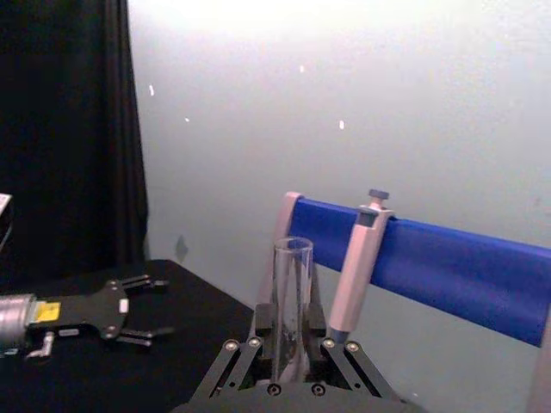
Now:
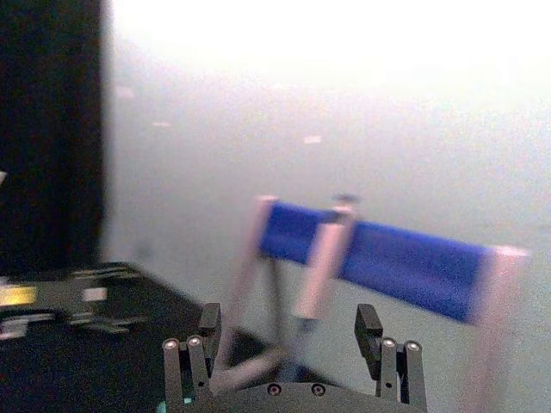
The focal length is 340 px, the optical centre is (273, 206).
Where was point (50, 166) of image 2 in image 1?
[89, 169]
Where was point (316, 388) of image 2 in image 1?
on the gripper
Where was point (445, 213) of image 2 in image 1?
[498, 203]
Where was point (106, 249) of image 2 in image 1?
[147, 246]
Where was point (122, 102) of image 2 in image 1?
[151, 97]
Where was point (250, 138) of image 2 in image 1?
[273, 128]
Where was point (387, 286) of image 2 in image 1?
[424, 296]
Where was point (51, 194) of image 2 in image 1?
[92, 196]
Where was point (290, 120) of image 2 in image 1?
[314, 104]
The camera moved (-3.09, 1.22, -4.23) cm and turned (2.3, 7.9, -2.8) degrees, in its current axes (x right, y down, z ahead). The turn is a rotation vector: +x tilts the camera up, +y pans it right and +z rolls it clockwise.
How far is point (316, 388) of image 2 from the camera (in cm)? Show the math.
In image 1: it moves with the camera, so can't triangulate
Depth by eye ≈ 10.2 cm
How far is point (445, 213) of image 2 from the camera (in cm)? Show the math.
In image 1: (498, 203)
Lens distortion: small
Without the rotation = (498, 203) rotated by (-2.3, -7.9, 2.8) degrees = (436, 225)
Shift in y = 225 − 213 = 12 px
Pixels from centre = 225 − 206 = 19 px
Depth = (focal length × move down − pixels from centre × move ahead) / shift = (340 × 1.22 − 19 × (-4.23)) / 12 = (414.8 − (-80.37)) / 12 = 495.17 / 12 = 41.3 cm
